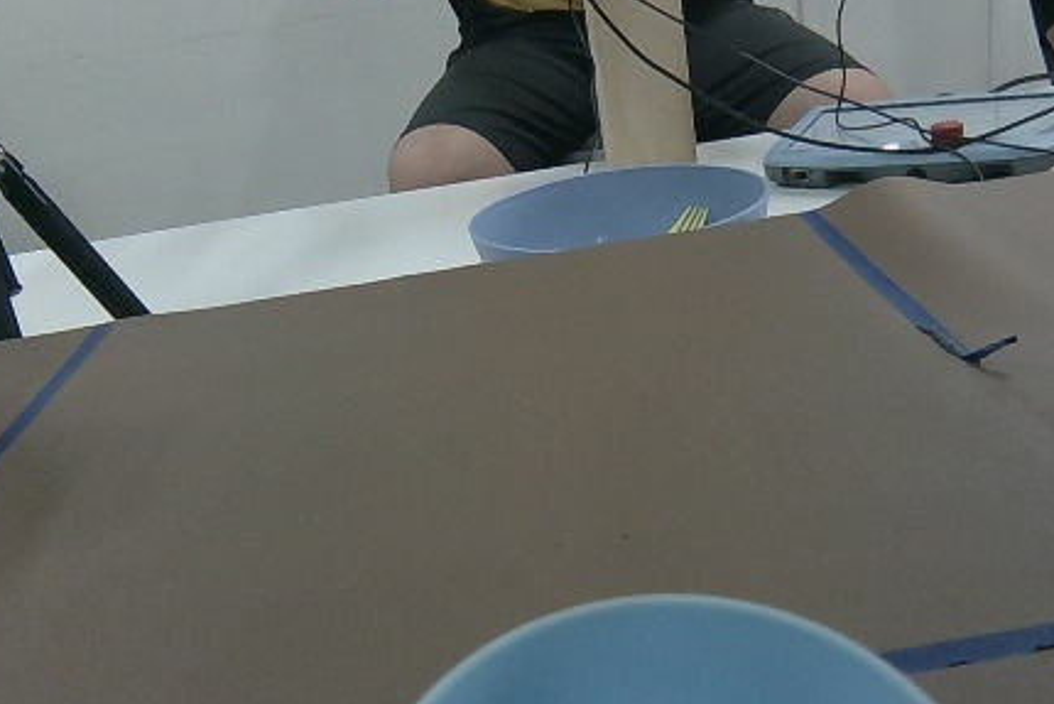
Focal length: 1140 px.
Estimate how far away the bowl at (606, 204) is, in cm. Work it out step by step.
Actual size ≈ 19.6 cm
Opposite edges: (472, 228), (763, 181)
Size in pixels = √((763 − 472)² + (228 − 181)²) = 295 px
Depth = focal length × actual size ÷ size in pixels = 1140 × 19.6 ÷ 295 = 75.7 cm
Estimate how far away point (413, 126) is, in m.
1.40
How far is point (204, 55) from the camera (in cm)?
236.8
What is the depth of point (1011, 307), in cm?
48.3
